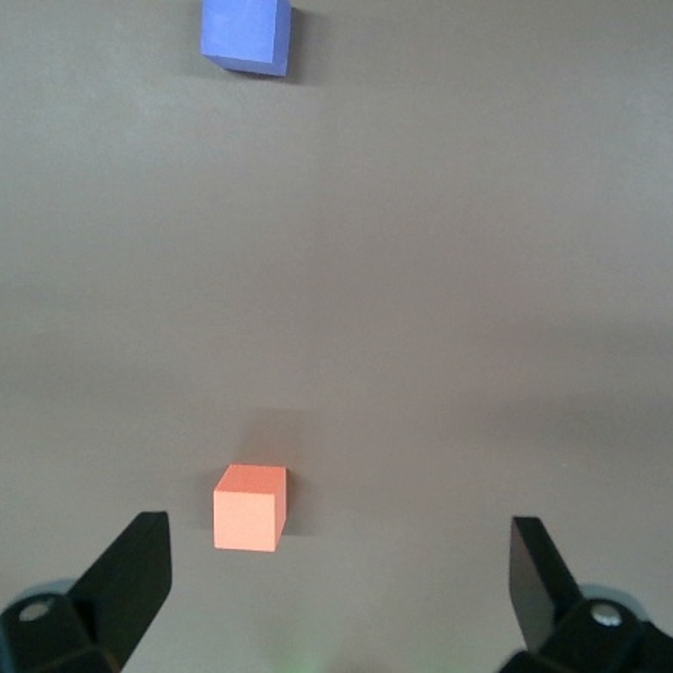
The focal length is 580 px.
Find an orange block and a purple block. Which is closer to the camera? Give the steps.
Orange block: at (249, 507), depth: about 56.4 cm
Purple block: at (243, 23), depth: about 46.5 cm
Compare the depths: 46.5 < 56.4
Answer: purple block
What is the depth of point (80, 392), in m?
0.603
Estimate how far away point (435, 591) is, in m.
0.650
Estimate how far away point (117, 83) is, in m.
0.533
